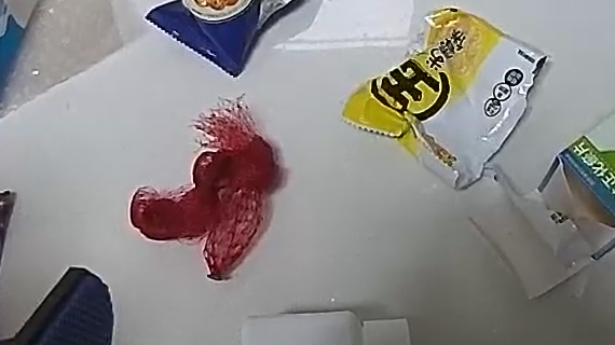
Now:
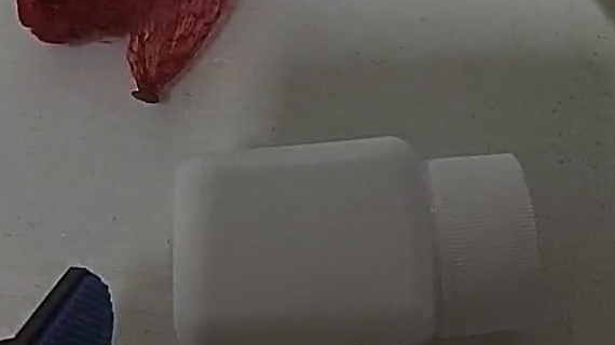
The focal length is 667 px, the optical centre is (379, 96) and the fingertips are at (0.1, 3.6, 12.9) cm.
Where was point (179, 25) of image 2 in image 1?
[233, 236]
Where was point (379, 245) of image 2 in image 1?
out of view
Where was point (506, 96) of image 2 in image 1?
[412, 285]
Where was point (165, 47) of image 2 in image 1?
[226, 249]
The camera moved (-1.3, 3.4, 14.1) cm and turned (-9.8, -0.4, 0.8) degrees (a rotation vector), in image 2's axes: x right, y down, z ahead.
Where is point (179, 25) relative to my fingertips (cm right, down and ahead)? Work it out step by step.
In image 1: (233, 236)
Lens distortion: too large to triangulate
Depth ≈ 17.1 cm
Right of the camera ≈ -5.3 cm
Down from the camera ≈ -1.9 cm
From the fingertips = (right, down, depth) − fingertips = (-5.3, -1.9, 17.1) − (0.1, 3.6, 12.9) = (-5.4, -5.5, 4.2) cm
Between the fingers? no
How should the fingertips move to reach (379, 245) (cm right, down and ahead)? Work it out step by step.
In image 1: out of view, so can't triangulate
Depth ≈ 11.5 cm
Right of the camera = (x − centre x) × depth / focal length = (379 − 379) × 11.5 / 667 = 0.0 cm
Down from the camera = (y − centre y) × depth / focal length = (245 − 96) × 11.5 / 667 = 2.6 cm
From the fingertips = (right, down, depth) − fingertips = (0.0, 2.6, 11.5) − (0.1, 3.6, 12.9) = (-0.1, -1.0, -1.4) cm
Between the fingers? maybe
